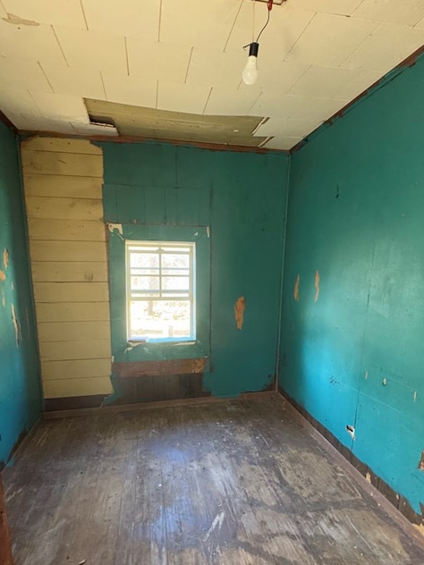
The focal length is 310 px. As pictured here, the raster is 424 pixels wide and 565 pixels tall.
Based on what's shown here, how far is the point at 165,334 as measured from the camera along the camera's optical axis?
3.25 m

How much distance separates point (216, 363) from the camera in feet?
11.0

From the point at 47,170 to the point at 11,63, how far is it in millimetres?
1064

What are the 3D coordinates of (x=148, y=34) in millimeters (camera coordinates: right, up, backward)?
(-310, 1195, -1696)

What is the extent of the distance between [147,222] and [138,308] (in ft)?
2.84

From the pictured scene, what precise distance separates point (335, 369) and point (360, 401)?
348 millimetres

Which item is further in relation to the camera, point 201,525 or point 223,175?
point 223,175

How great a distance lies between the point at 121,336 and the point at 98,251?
86 centimetres

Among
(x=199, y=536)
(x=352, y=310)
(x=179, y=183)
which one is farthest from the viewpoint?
(x=179, y=183)

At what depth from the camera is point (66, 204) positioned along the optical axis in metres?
2.97

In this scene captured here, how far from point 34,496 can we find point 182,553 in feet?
3.62

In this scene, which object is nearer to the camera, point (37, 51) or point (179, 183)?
point (37, 51)

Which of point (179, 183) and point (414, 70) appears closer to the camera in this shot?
point (414, 70)

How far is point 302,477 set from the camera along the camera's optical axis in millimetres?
2115

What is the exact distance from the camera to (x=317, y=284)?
2.82m

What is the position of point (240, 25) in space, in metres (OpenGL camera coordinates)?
(0.13, 1.18, -1.63)

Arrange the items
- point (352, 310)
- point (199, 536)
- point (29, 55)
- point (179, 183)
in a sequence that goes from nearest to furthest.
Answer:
point (199, 536)
point (29, 55)
point (352, 310)
point (179, 183)

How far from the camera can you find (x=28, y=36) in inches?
67.9

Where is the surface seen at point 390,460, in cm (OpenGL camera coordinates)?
(112, -113, -184)

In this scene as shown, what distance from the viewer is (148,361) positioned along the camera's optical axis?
318 centimetres

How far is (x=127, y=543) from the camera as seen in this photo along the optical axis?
5.02ft

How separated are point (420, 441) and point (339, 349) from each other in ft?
2.87

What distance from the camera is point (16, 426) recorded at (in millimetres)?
2374
